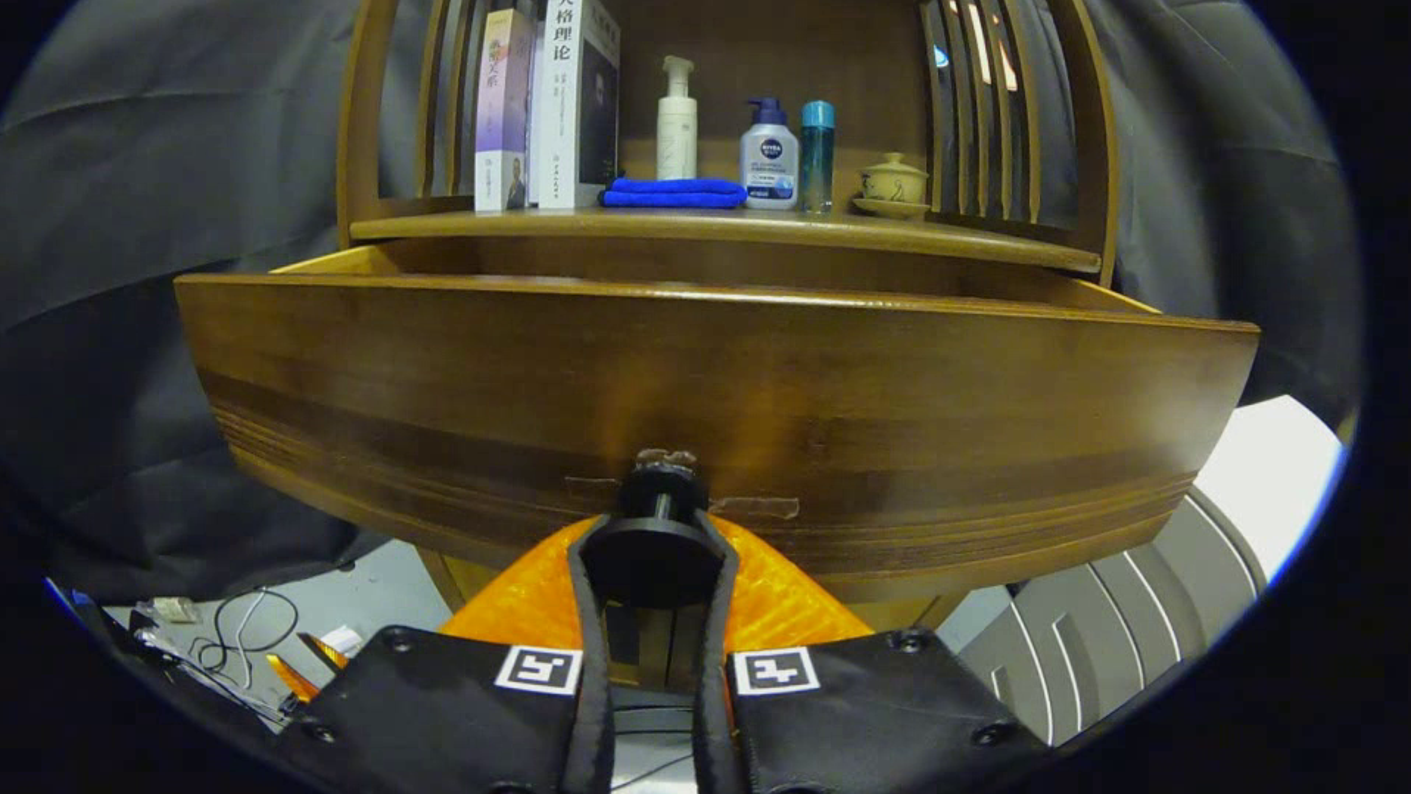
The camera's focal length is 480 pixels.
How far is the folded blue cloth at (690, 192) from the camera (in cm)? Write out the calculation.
Physical span ≈ 13.5 cm
Opposite edges: (604, 192), (746, 192)
Span in the image = 746 − 604 = 142 px
Distance from the camera = focal length × physical span ÷ span in the image = 480 × 13.5 ÷ 142 = 45.6 cm
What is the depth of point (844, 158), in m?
0.549
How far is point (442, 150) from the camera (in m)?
0.424
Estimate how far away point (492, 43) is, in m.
0.366
